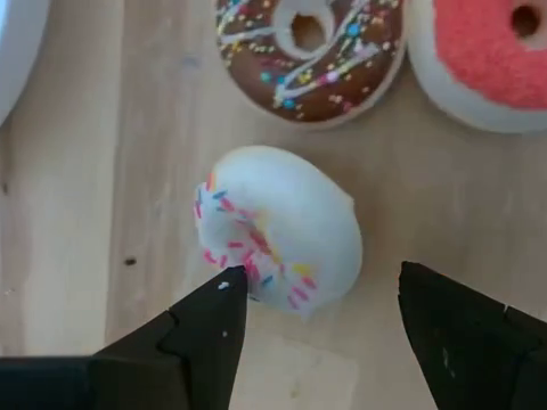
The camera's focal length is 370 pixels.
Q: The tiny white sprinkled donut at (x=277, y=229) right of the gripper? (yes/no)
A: no
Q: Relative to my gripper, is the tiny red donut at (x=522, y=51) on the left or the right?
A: right
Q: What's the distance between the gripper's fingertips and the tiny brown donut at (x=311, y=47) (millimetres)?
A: 63
